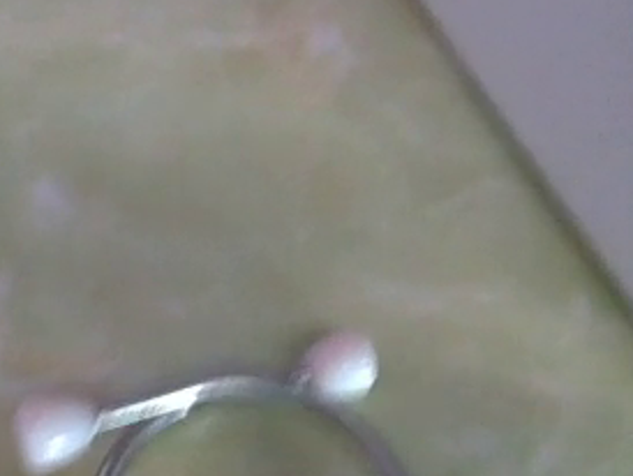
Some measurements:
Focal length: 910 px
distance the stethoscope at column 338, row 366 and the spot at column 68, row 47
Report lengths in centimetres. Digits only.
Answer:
11.6
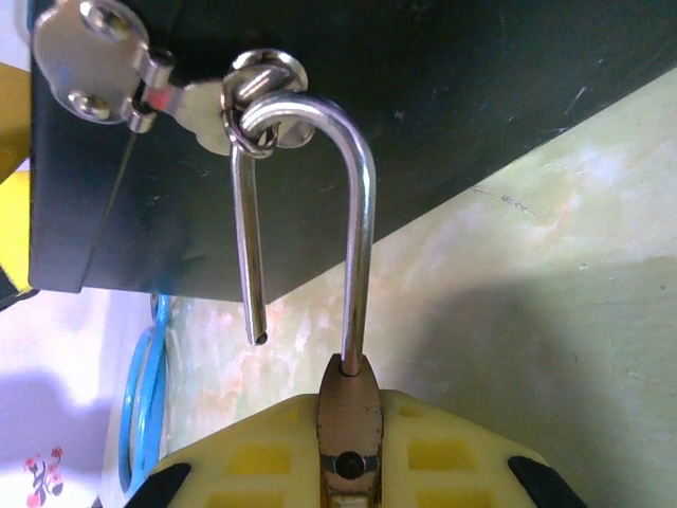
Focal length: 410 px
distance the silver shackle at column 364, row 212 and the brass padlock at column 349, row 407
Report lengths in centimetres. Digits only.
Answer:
3.7
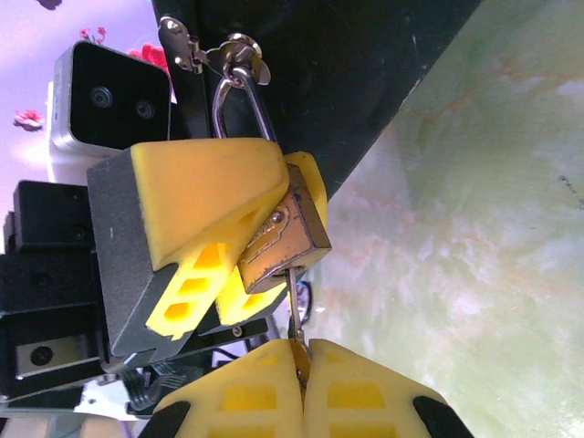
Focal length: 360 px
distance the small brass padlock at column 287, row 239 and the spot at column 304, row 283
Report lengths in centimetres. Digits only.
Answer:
26.9
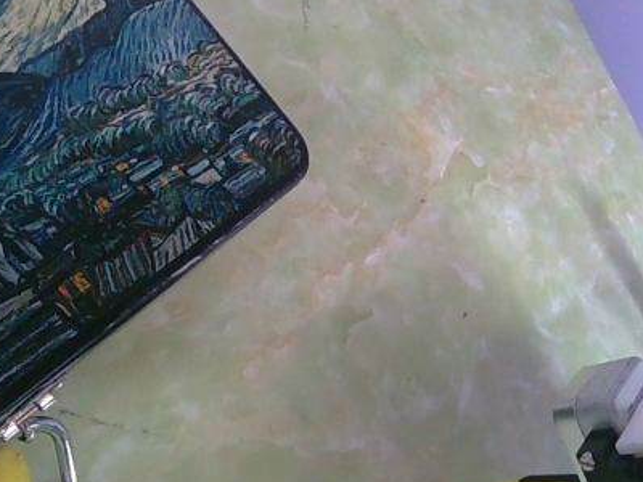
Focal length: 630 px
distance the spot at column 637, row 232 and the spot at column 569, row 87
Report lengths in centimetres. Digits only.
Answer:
13.8
